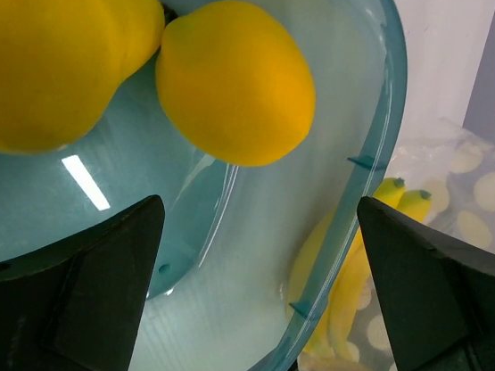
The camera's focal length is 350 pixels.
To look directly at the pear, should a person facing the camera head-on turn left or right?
right
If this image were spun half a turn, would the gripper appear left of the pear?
yes
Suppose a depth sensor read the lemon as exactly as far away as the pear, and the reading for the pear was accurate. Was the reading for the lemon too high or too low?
too low
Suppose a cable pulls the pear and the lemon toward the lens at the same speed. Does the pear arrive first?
yes
